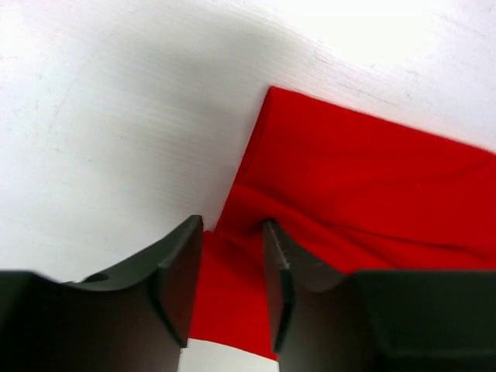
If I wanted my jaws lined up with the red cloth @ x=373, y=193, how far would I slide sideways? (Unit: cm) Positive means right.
8.0
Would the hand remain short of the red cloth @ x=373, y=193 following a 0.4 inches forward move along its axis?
yes
